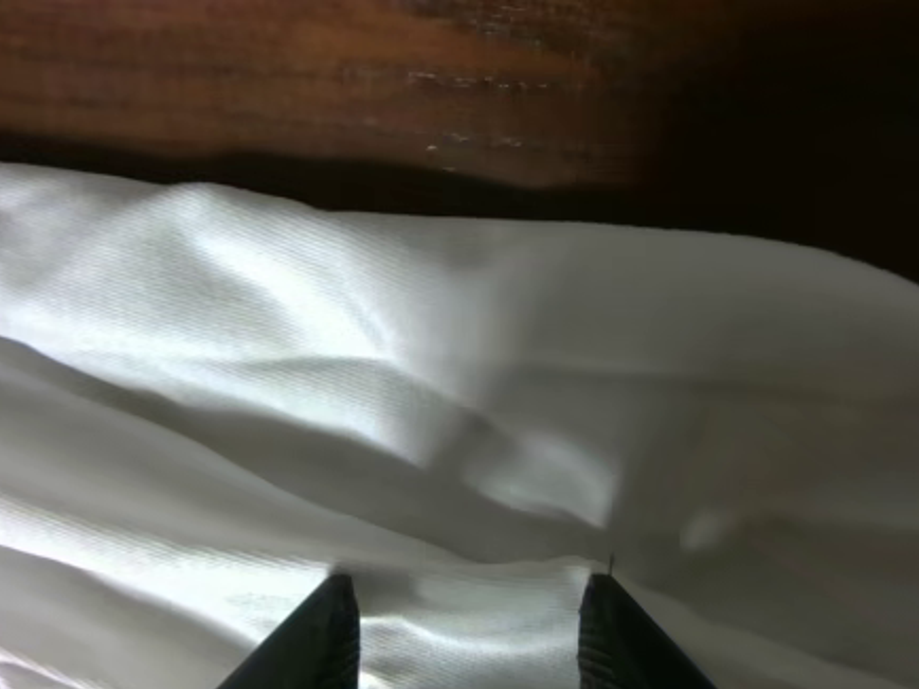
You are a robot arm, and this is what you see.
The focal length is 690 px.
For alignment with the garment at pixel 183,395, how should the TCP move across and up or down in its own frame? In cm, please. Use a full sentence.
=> The alignment correction needed for the garment at pixel 183,395 in gripper coordinates is 4.6 centimeters to the left and 2.3 centimeters up.
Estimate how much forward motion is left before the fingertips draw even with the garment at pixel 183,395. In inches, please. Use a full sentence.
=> Counting only the direction the gripper points, the garment at pixel 183,395 is ahead of the jaw tips by 1.0 inches.
